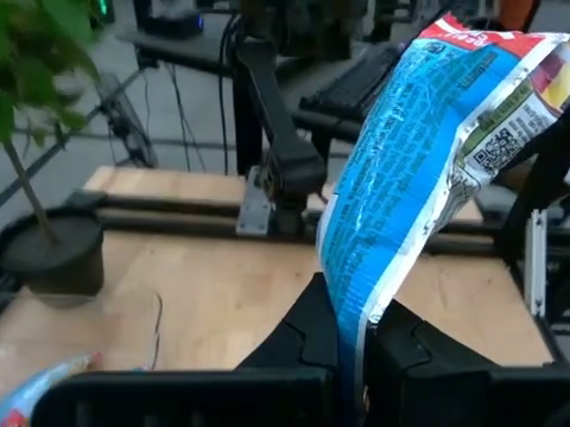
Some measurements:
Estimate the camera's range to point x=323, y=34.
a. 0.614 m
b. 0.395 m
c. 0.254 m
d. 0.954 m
b
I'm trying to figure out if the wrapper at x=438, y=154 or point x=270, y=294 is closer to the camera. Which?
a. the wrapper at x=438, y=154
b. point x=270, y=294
a
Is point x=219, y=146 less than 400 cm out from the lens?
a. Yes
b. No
a
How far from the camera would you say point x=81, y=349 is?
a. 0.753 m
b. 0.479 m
b
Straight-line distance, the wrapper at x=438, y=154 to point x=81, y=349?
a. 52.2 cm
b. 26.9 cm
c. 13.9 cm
a
